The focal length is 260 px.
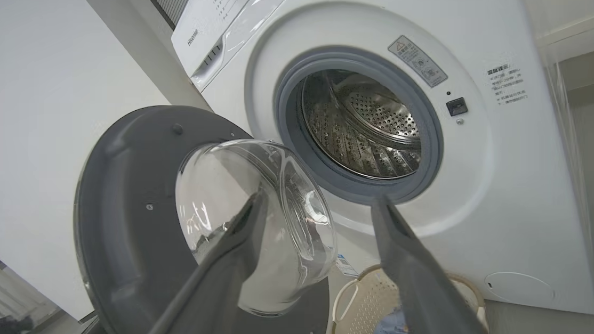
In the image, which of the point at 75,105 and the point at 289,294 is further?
the point at 75,105

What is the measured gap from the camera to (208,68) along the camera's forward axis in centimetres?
54.4

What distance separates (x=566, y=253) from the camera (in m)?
0.348

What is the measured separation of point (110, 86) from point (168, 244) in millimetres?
1487

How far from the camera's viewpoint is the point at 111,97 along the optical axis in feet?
4.573

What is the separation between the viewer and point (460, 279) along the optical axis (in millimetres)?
463

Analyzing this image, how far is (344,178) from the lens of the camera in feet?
1.970

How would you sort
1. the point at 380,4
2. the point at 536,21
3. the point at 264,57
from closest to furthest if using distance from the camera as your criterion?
the point at 536,21 → the point at 380,4 → the point at 264,57

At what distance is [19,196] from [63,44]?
0.806m

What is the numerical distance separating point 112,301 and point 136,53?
159.0 cm

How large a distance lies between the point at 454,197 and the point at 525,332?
301mm

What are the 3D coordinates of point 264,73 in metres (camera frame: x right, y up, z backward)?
(-0.060, 0.172, -0.481)

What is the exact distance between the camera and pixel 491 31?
242 mm

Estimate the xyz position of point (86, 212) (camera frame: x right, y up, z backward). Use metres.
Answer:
(-0.189, -0.041, -0.242)

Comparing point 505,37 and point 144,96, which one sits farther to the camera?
point 144,96

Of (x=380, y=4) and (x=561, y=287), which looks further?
(x=561, y=287)

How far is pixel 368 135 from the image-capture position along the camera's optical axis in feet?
2.596

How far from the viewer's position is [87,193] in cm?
24.9

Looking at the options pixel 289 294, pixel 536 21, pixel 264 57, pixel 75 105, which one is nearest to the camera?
pixel 536 21

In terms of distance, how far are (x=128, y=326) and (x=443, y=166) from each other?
42.8 cm

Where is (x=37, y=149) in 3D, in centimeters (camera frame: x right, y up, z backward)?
(-131.1, 8.6, -134.2)

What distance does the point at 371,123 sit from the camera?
0.784 metres

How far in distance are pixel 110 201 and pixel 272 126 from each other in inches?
14.25
